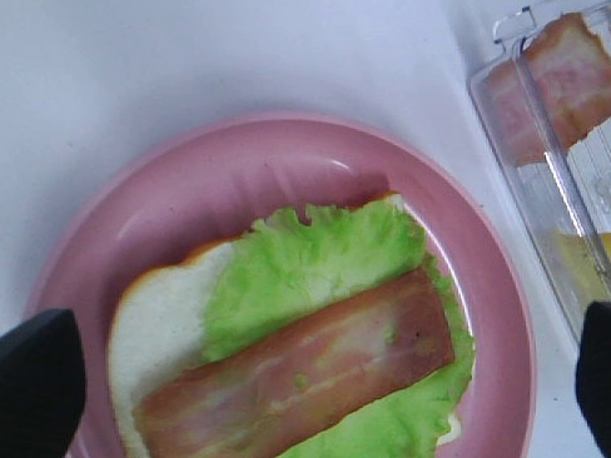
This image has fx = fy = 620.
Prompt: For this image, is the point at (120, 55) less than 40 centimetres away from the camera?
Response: yes

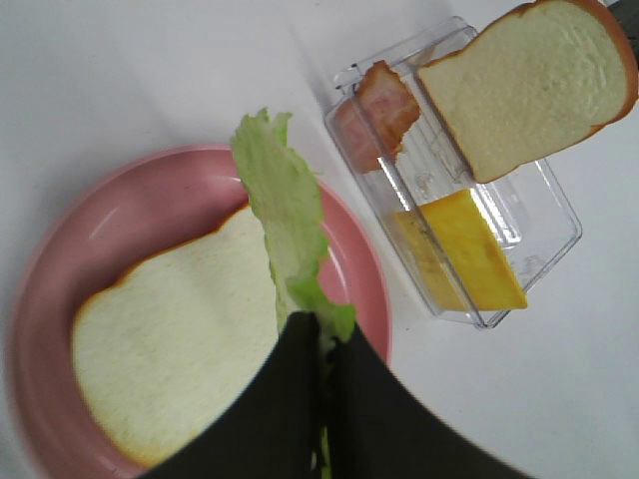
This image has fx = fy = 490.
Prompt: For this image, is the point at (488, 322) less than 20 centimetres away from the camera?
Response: no

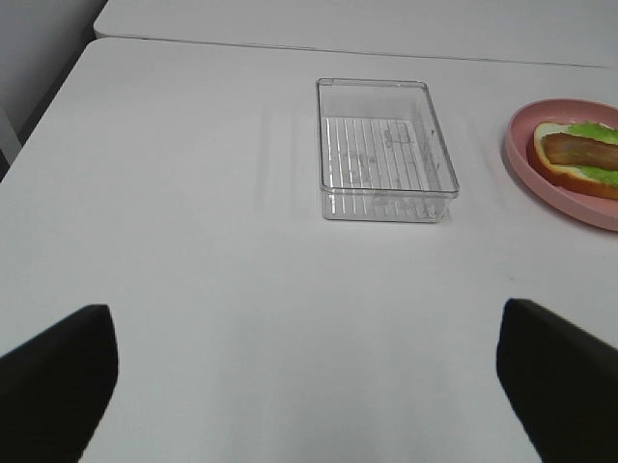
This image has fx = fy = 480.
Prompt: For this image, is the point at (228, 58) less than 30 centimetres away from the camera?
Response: no

